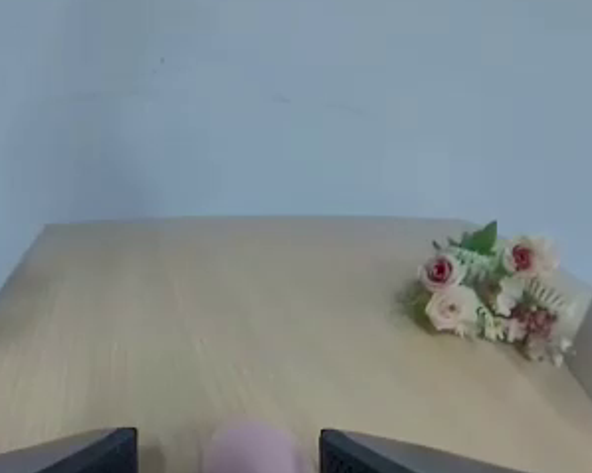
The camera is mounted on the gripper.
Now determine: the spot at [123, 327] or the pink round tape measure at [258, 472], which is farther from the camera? the spot at [123, 327]
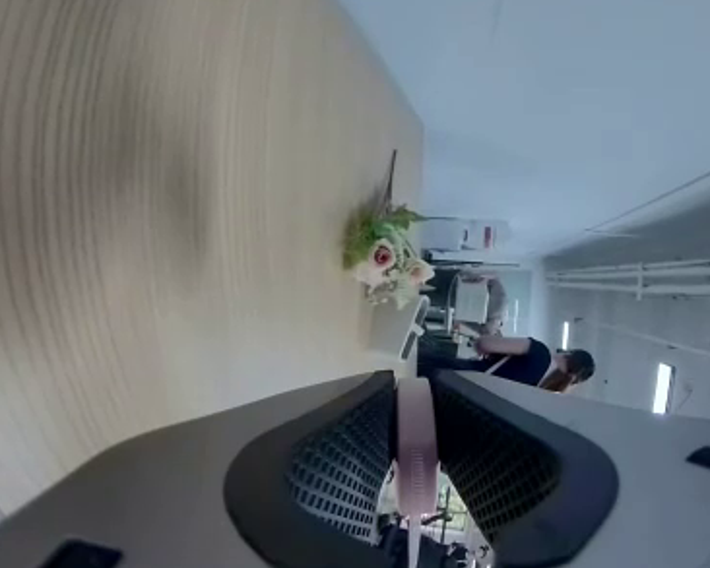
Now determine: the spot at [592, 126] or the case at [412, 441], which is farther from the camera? the spot at [592, 126]
